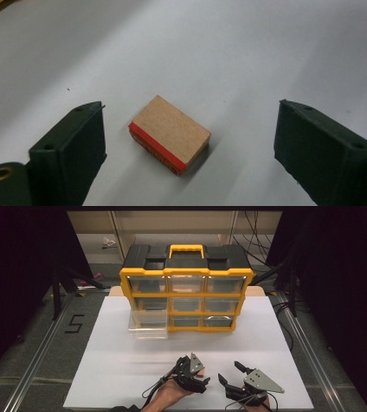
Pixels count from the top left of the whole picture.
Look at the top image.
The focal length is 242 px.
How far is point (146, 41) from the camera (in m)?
0.168
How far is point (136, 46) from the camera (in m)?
0.167
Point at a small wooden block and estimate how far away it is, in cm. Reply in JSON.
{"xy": [170, 134], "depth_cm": 11.9}
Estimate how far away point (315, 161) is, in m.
0.075
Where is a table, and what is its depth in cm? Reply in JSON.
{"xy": [269, 36], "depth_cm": 16.7}
